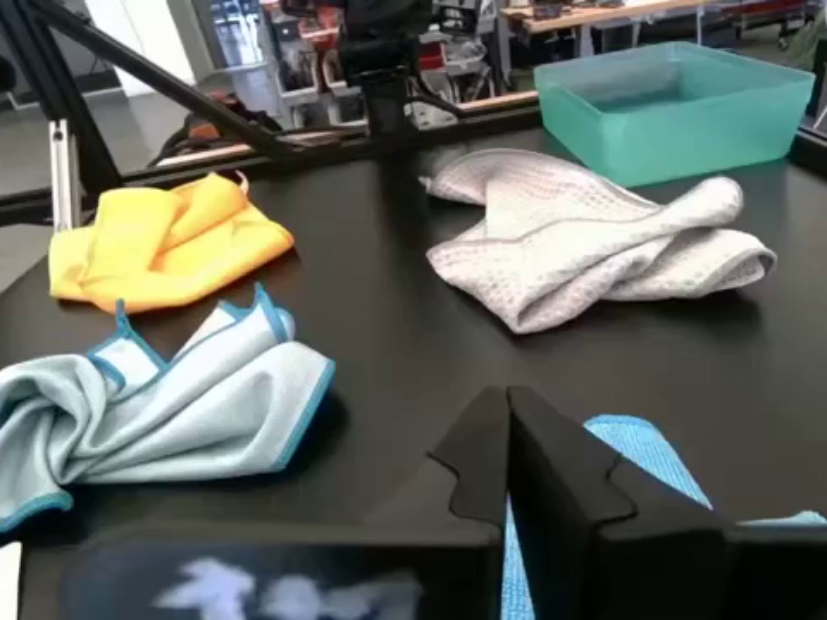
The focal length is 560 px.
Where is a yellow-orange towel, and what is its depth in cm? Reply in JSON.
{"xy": [173, 241], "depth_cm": 51.1}
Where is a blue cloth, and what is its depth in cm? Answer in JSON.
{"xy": [628, 433], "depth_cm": 21.9}
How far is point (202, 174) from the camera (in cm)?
68.3
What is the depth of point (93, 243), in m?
0.445
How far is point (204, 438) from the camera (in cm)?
28.3
